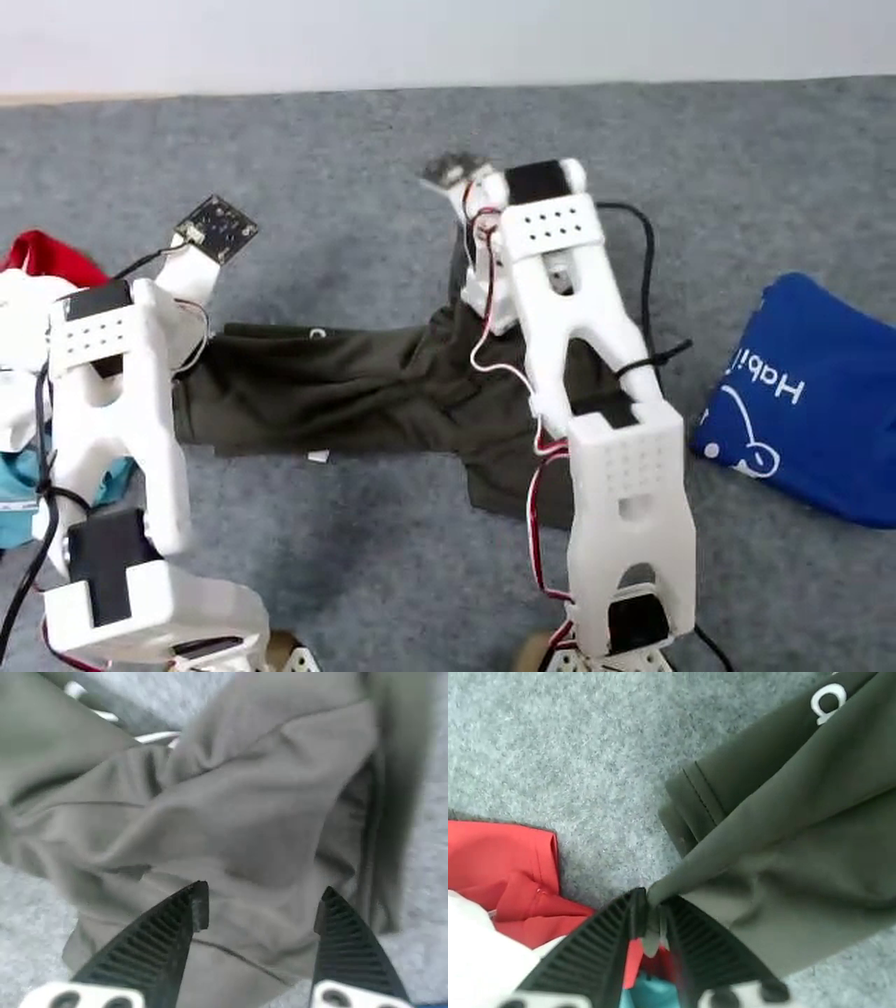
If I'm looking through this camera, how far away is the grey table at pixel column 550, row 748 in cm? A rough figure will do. ~17 centimeters
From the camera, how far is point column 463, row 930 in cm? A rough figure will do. ~14 centimeters
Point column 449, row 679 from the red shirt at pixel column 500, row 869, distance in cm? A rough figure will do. ~11 centimeters
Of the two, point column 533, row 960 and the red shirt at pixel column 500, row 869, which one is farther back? the red shirt at pixel column 500, row 869
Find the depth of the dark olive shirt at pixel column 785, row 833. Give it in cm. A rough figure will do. ~14 centimeters
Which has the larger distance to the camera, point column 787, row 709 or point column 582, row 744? point column 582, row 744
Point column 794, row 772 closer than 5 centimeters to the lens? no
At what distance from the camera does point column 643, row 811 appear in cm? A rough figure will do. ~17 centimeters
